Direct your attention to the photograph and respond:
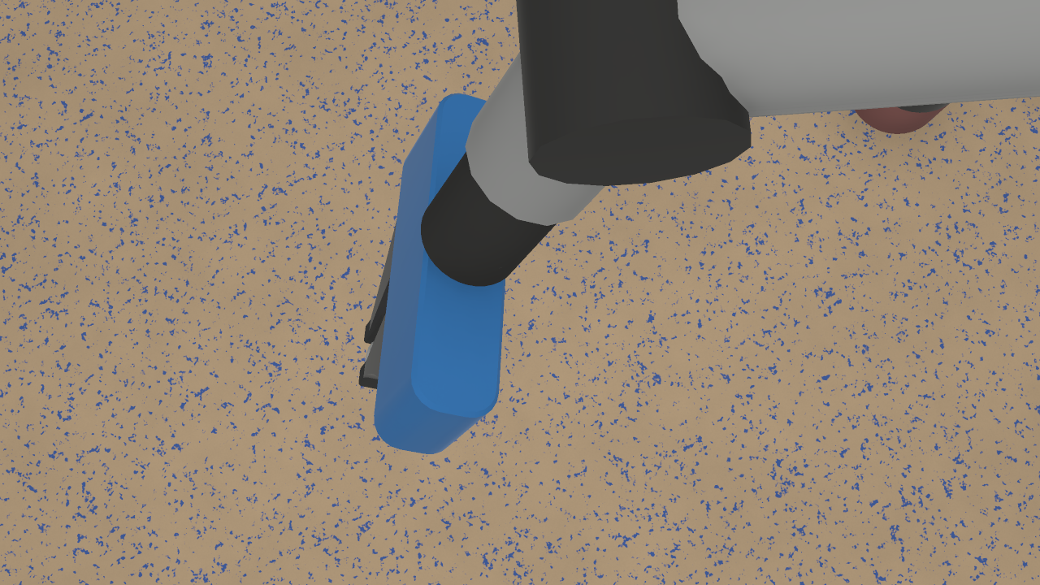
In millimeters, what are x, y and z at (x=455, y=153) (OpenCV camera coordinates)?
(-27, -57, 432)

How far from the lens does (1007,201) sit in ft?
2.17

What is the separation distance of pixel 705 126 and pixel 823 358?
1.305 ft

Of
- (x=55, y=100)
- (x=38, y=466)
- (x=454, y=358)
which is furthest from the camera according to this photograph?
(x=55, y=100)

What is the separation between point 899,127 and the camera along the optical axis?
0.66 metres

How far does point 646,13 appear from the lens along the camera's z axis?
0.909 ft

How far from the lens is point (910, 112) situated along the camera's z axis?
0.63 m

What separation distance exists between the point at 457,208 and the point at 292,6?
374 millimetres

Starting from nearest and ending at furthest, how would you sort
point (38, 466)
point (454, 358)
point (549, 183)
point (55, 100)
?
point (549, 183) → point (454, 358) → point (38, 466) → point (55, 100)

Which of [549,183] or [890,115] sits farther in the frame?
[890,115]

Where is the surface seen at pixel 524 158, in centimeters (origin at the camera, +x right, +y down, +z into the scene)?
(0.1, -4.2, 32.9)

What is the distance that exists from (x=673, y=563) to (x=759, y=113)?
0.40 meters

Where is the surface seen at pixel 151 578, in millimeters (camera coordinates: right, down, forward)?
(-220, 171, 626)

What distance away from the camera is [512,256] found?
1.266 feet

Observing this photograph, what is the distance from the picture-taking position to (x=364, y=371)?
504 millimetres

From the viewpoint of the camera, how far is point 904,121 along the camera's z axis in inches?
25.51

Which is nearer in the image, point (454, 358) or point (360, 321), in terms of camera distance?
point (454, 358)

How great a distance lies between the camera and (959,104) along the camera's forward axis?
674mm

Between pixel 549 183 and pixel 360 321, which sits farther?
pixel 360 321

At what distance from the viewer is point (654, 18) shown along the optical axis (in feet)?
0.91

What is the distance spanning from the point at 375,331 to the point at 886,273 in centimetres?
33.4

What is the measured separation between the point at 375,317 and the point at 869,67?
291 millimetres

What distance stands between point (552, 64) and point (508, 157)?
0.174 feet
